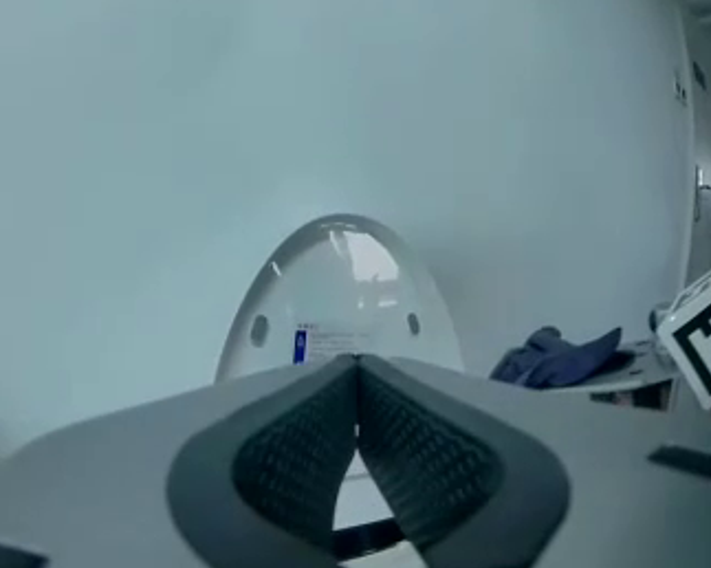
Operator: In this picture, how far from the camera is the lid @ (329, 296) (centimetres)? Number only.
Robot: 53.6
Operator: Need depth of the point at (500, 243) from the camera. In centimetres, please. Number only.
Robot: 72.8
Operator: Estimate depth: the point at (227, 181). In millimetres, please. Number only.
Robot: 478
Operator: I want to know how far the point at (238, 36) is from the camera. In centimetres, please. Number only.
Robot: 41.1
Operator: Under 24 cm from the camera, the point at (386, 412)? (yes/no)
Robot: yes
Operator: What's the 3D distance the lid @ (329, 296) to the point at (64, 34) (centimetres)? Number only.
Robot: 60.3
